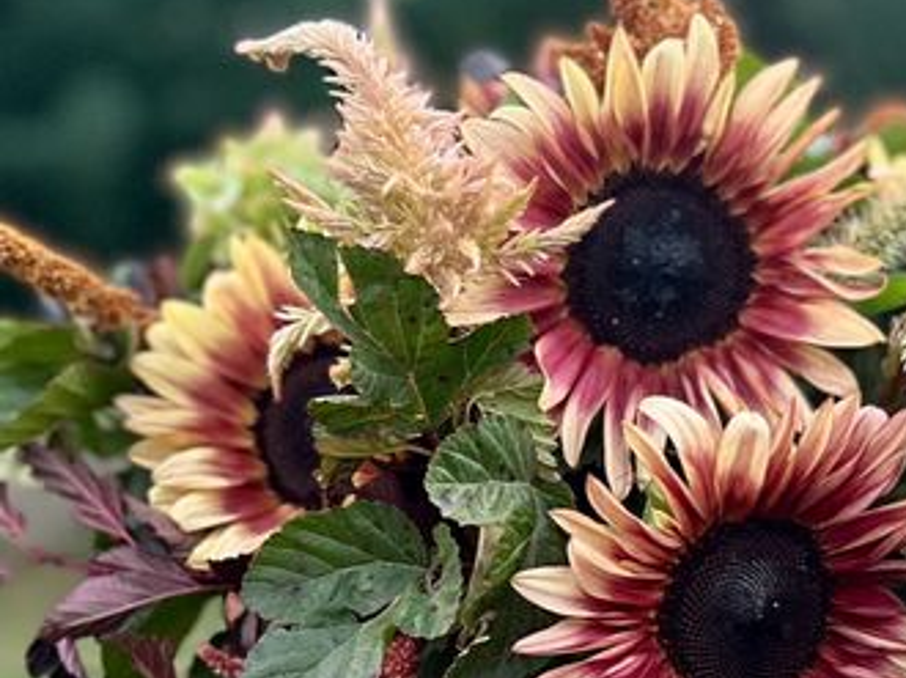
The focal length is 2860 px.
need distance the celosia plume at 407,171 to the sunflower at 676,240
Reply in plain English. Just about 9.8 cm.
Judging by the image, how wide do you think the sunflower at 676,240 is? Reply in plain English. That'd be about 12.3 cm.
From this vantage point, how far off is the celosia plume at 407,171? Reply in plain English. Estimated at 76.3 cm.
